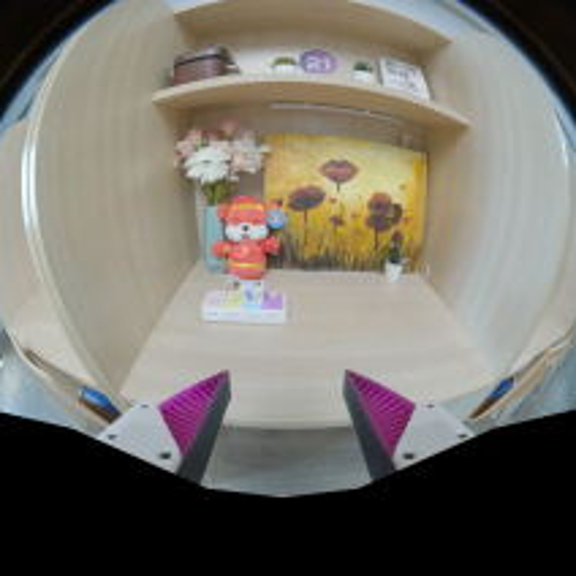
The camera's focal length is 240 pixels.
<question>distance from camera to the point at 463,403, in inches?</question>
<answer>I'd estimate 15.1 in.</answer>
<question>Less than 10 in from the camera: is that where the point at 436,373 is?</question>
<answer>No.</answer>
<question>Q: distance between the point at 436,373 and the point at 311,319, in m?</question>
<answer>Best guess: 0.299 m.</answer>
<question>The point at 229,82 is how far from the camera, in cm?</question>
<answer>Estimated at 32.3 cm.</answer>
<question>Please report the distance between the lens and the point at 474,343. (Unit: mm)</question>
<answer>Around 423 mm.</answer>
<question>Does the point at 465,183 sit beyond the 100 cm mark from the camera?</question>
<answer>No.</answer>
